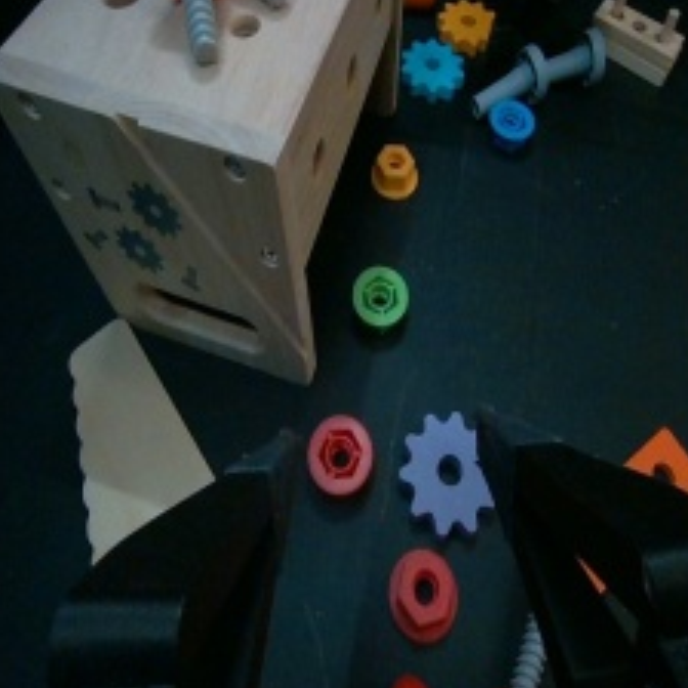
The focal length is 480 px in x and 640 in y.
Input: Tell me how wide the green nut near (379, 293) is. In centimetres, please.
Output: I'd say 3.1 centimeters.
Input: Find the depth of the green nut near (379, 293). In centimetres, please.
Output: Around 28.0 centimeters.
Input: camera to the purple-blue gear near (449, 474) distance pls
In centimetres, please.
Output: 24.7 centimeters.
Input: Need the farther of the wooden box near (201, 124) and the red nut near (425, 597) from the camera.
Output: the red nut
